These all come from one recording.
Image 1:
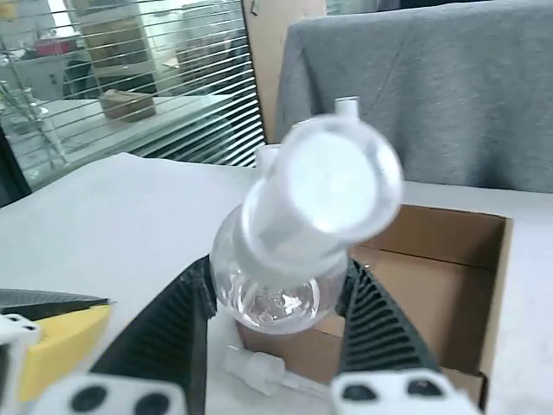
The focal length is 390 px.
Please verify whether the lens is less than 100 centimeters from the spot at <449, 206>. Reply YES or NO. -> YES
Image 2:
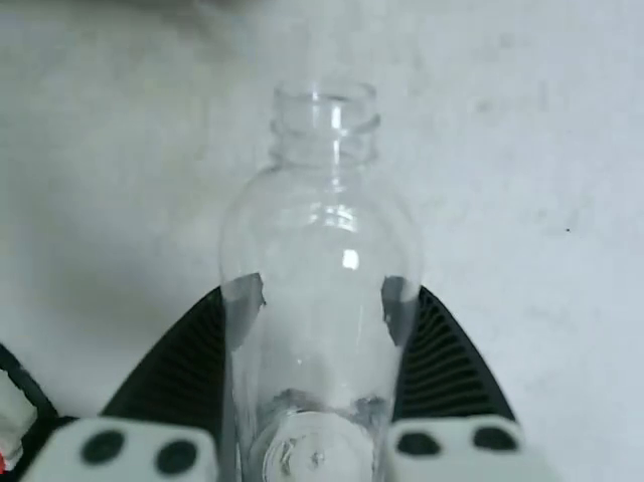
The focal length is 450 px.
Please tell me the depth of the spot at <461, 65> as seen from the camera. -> about 18.8 centimeters
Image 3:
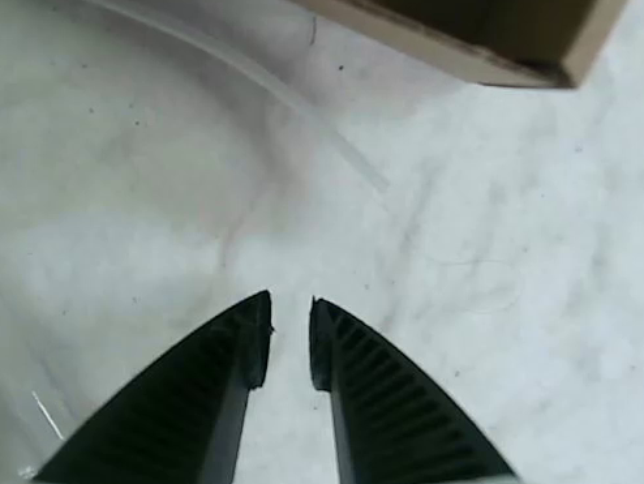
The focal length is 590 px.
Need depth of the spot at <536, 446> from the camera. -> about 16.0 centimeters
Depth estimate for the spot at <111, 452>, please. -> about 8.7 centimeters
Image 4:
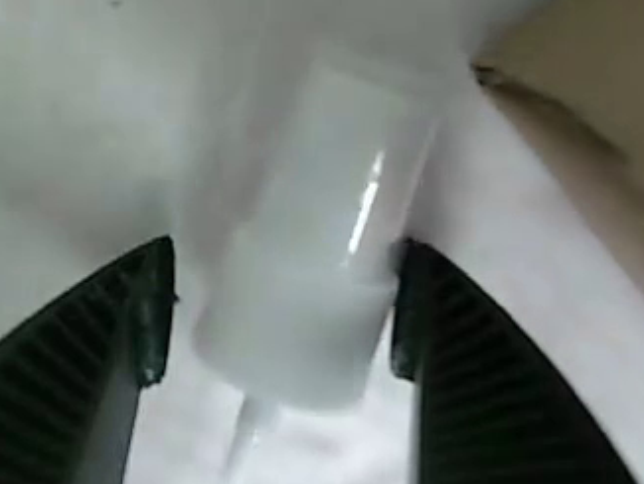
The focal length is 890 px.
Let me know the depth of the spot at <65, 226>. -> about 13.3 centimeters
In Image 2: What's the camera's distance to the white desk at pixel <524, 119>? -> about 19.5 centimeters
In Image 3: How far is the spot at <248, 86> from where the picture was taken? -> about 14.0 centimeters
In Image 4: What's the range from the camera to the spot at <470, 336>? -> about 11.5 centimeters
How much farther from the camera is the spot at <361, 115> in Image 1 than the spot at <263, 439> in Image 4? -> 33.9 centimeters
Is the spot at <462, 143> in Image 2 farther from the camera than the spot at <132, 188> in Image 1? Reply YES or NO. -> NO
